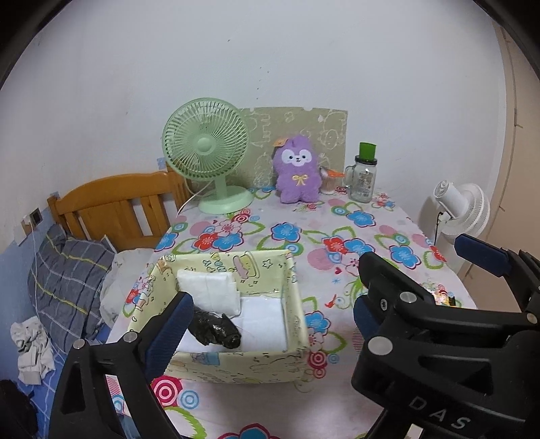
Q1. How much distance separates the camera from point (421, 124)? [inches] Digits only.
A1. 23

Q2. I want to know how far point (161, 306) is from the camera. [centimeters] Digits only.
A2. 25

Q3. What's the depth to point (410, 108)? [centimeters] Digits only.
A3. 54

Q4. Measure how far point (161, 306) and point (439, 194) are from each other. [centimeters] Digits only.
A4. 93

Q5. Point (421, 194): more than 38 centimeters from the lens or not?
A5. yes

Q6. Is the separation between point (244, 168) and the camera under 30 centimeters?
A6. no

